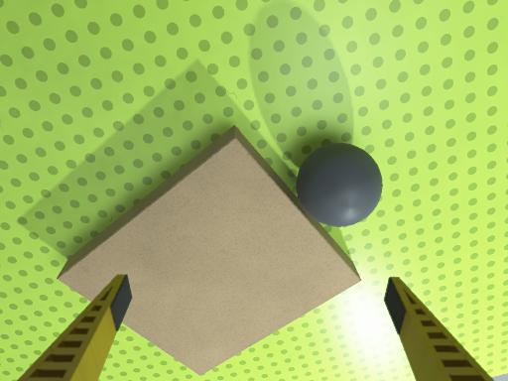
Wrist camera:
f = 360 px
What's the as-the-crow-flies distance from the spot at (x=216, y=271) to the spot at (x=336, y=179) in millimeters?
121
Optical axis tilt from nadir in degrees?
29
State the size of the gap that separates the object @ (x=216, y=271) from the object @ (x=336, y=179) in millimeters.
4
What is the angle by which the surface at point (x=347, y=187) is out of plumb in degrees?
65
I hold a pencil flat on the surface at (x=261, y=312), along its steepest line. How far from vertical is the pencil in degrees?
90
